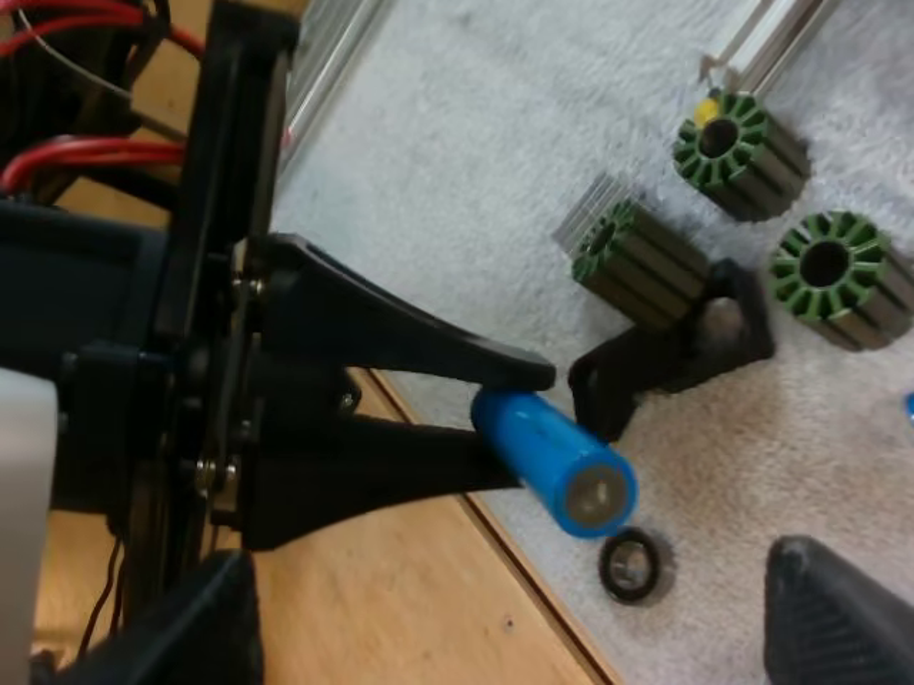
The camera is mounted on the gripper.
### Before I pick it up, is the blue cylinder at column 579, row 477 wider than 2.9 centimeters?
nope

